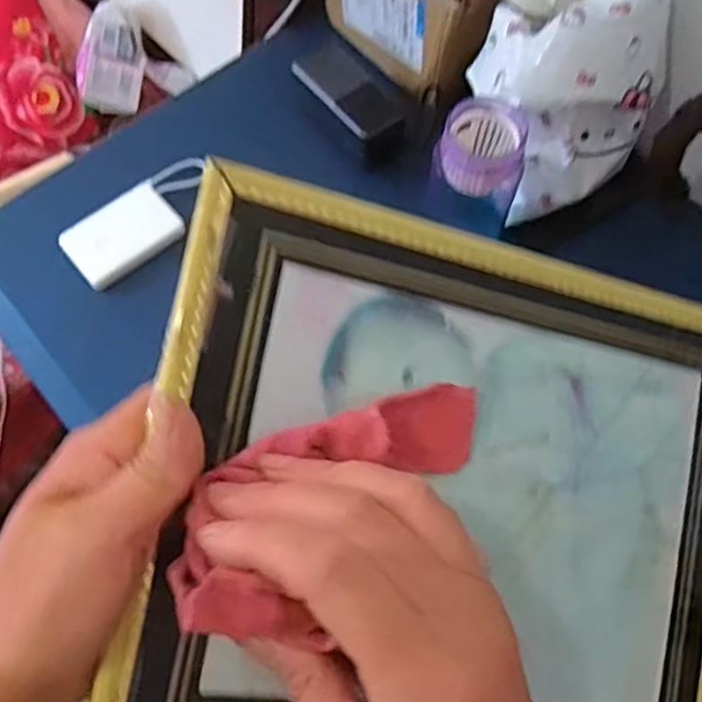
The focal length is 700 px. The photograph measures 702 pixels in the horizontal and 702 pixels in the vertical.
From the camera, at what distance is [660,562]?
30.2 centimetres

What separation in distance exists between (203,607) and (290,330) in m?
0.097

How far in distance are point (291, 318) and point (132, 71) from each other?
3.245 ft

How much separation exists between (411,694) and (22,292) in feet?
2.082

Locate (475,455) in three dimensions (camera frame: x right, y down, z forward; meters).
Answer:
(0.047, 0.040, 0.268)

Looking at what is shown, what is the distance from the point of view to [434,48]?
0.698m

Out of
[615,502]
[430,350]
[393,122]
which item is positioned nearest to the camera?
[430,350]

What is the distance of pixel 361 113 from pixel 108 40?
1.795ft

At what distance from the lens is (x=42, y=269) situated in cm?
68.2

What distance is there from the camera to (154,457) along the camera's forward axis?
0.677 feet

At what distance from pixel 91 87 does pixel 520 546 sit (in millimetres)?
1018

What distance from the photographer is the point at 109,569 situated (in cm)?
19.9

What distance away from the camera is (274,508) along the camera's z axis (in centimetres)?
20.3

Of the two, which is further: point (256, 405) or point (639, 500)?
point (639, 500)

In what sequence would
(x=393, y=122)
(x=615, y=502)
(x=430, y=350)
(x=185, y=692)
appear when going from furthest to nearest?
(x=393, y=122) > (x=615, y=502) > (x=430, y=350) > (x=185, y=692)

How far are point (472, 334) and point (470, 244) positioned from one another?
4.9 centimetres

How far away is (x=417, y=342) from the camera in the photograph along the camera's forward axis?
0.263 metres

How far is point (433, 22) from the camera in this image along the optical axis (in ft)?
2.233

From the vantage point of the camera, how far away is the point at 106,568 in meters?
0.198

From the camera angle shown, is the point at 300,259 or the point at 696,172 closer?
the point at 300,259

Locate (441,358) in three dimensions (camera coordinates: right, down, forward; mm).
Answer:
(34, 3, 266)

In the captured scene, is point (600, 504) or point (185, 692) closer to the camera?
point (185, 692)

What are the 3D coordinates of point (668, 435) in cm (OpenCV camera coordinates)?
(13.6, 3.6, 30.4)
